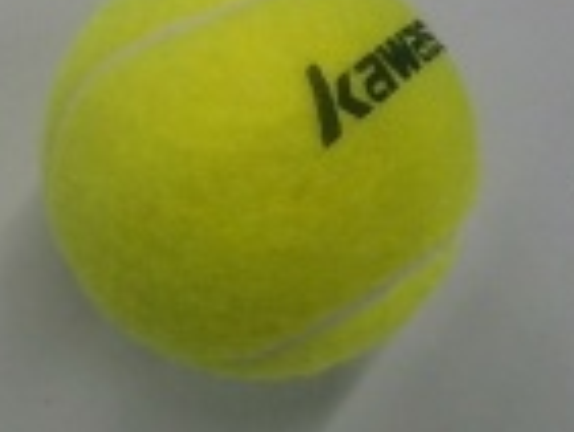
Q: In this picture, how far from the camera is the tennis ball seen at (258, 160)? A rough figure will do.
A: 11 cm
Q: In this picture, how far from the camera is the point at (563, 46)? A rough figure will do.
A: 20 cm
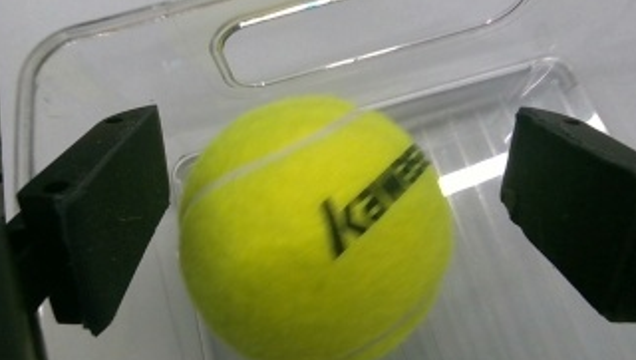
Q: In this picture, how far from the camera is the point at (513, 2)? A rough figure will do.
A: 17 cm
Q: In this picture, how far from the camera is the point at (253, 98)? A rough figure will do.
A: 17 cm
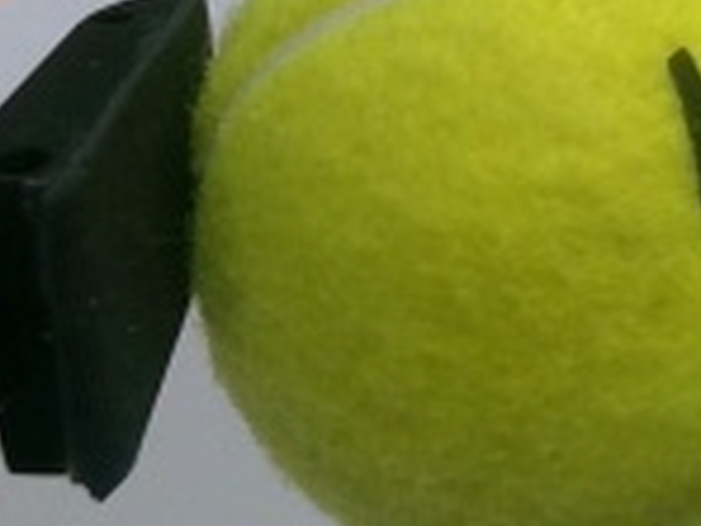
Q: In this picture, how far from the camera is the ball seen at (575, 206)? A rough figure will do.
A: 7 cm
Q: In this picture, how far from the camera is the point at (139, 504)? A rough figure will do.
A: 25 cm
